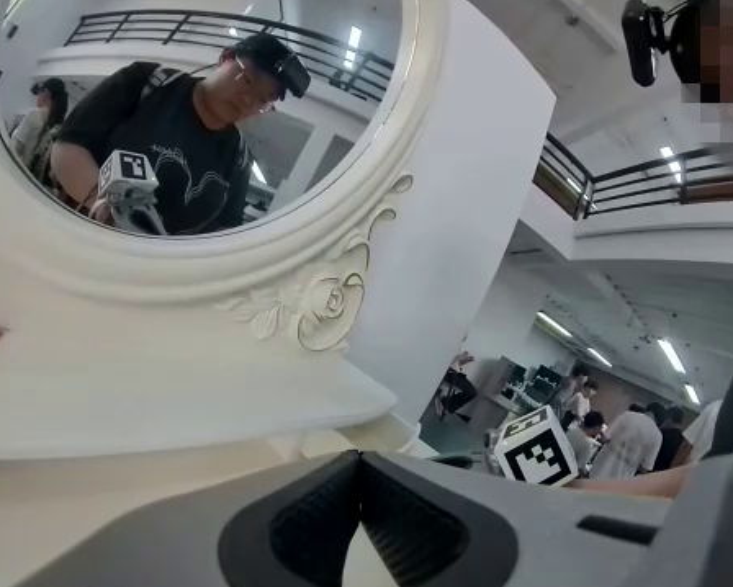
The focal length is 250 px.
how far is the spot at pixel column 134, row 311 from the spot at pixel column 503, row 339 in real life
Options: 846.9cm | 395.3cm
395.3cm
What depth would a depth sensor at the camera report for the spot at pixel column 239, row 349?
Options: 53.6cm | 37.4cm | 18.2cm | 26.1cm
26.1cm
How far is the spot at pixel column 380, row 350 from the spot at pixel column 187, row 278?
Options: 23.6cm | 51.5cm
51.5cm
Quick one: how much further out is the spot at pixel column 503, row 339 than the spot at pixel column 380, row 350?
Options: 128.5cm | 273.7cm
273.7cm
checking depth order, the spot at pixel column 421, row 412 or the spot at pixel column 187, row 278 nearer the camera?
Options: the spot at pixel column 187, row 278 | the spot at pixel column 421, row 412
the spot at pixel column 187, row 278
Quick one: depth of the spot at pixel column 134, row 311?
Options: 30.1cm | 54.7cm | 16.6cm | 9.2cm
16.6cm
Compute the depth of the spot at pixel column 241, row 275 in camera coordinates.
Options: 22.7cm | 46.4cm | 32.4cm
22.7cm
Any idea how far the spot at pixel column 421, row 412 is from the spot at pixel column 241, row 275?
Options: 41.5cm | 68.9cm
68.9cm
